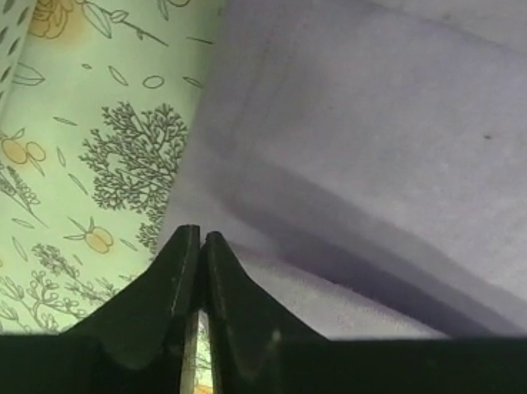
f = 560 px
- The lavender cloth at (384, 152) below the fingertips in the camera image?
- No.
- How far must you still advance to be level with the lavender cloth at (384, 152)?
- The approach depth from the fingertips to the lavender cloth at (384, 152) is about 1.9 cm.
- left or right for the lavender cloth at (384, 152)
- To line up with the lavender cloth at (384, 152), the gripper must shift right.
